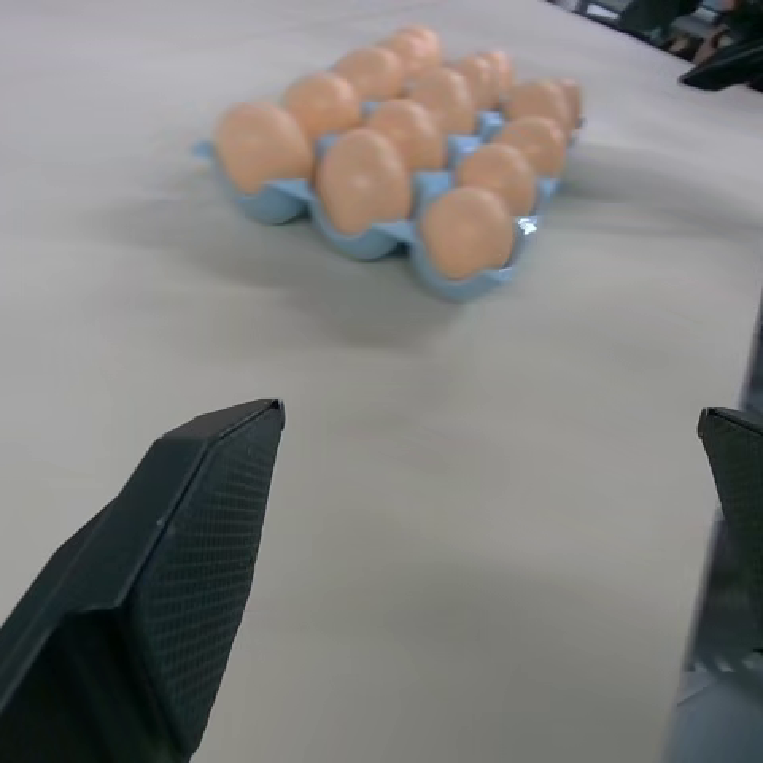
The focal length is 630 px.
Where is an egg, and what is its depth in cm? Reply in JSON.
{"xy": [263, 147], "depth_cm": 24.4}
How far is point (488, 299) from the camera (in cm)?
27.3
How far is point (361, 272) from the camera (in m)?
0.266
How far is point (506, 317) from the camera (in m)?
0.267
